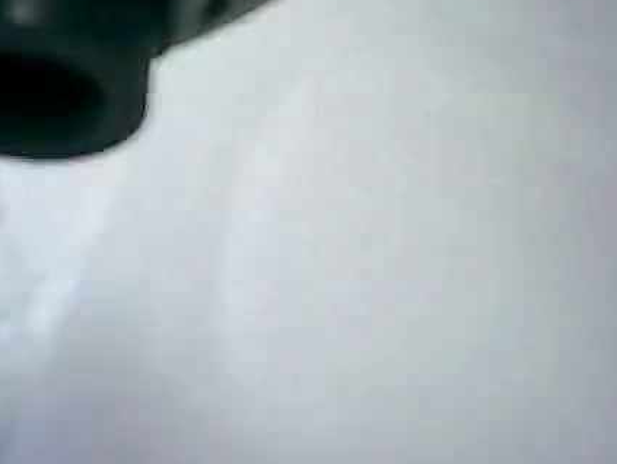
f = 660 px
range to point (547,69): 15.4 cm
range to point (499,2): 14.6 cm
range to point (527,37): 15.0 cm
range to point (524,95): 15.8 cm
range to point (547,37): 15.0 cm
range to point (565,26): 14.8 cm
camera depth of point (530,95): 15.8 cm
distance between point (499,2) and point (530,95): 2.4 cm
